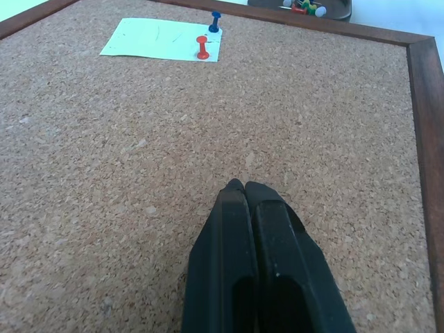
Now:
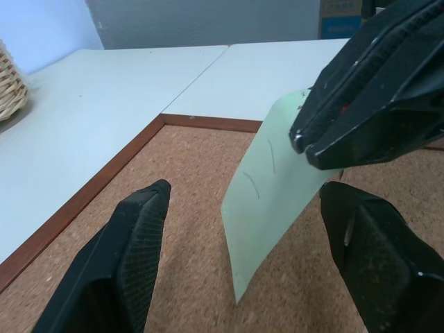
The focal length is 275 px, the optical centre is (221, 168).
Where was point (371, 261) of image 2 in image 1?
on the gripper
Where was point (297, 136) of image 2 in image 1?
moved
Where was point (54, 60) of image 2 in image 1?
out of view
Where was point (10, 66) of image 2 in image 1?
out of view
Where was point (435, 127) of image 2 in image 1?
on the gripper
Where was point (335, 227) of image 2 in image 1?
on the gripper
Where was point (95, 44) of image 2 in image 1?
out of view
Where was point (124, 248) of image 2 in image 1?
on the gripper
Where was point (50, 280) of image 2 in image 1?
out of view
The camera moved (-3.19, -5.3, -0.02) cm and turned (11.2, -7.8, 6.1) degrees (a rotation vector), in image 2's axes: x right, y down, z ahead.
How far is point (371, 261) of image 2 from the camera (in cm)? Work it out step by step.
Same point in image 1: it moves with the camera, so can't triangulate
Depth by eye: about 6.7 cm
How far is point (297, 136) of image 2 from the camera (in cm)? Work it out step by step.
Same point in image 1: it moved, so can't triangulate
Depth by eye: about 6.6 cm
